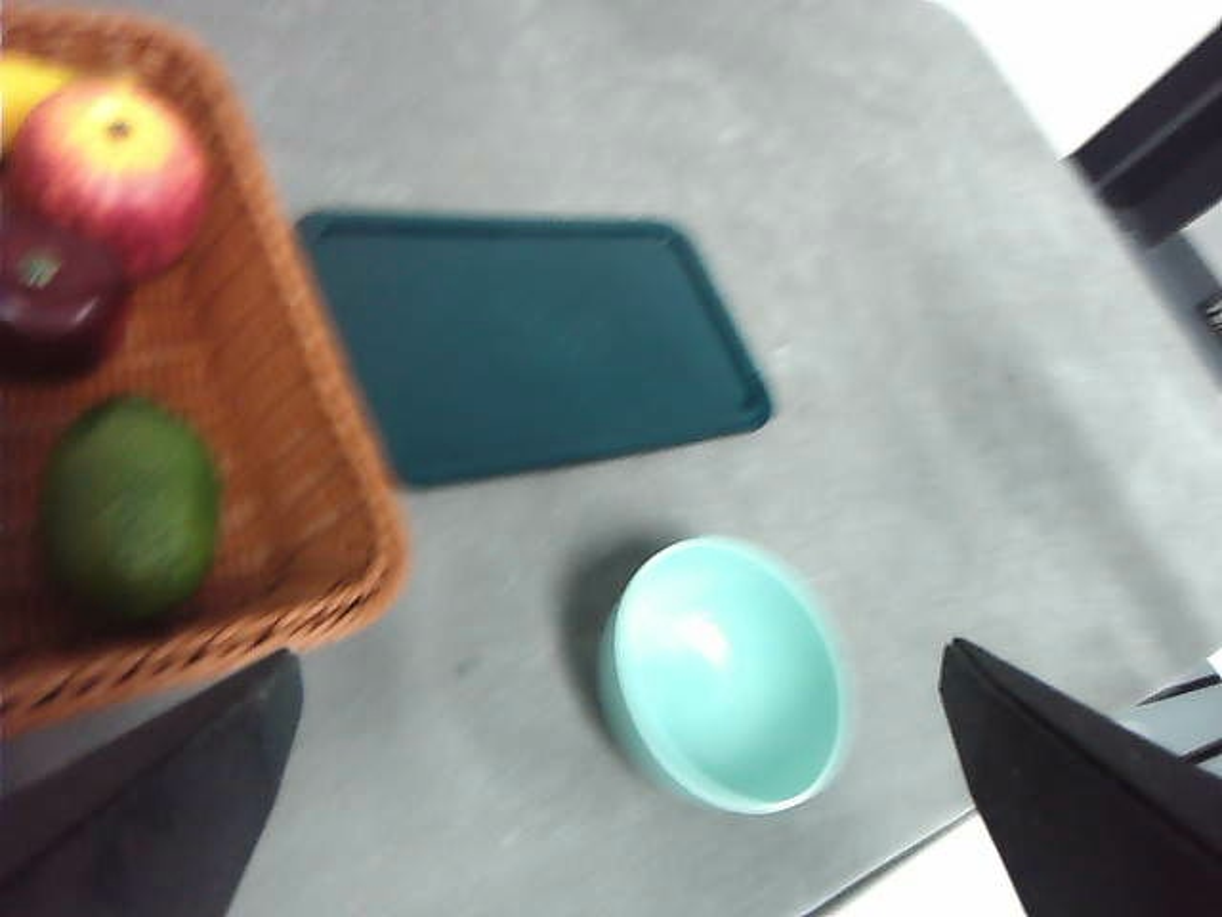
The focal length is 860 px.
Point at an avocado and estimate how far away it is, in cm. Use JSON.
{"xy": [130, 507], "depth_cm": 28.8}
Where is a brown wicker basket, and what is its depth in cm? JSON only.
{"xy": [316, 411], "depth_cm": 34.0}
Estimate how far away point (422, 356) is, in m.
0.437
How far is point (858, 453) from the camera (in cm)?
57.2
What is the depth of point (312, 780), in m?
0.328
